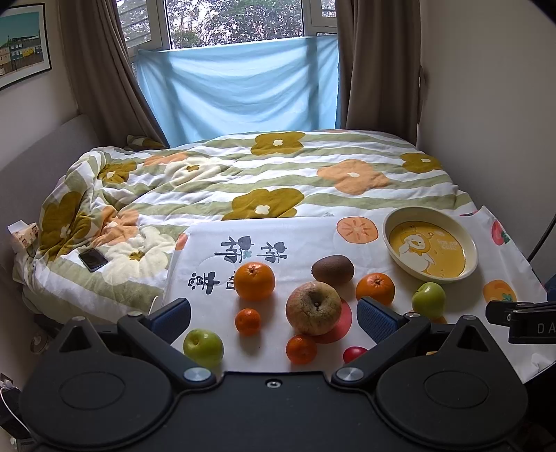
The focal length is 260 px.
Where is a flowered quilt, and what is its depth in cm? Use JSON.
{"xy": [126, 204], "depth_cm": 100.4}
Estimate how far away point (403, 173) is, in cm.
100.3
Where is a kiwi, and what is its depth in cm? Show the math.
Pixel: (334, 270)
Edges: (312, 274), (353, 266)
Apparent size = sqrt((353 - 312)**2 + (274 - 266)**2) = 42 px
Real size ~ 6.6 cm
Distance = focal length * real size / apparent size = 260 * 6.6 / 42 = 40.9 cm
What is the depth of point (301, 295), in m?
0.318
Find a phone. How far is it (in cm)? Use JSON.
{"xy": [91, 258], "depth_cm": 76.2}
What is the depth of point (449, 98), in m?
0.977
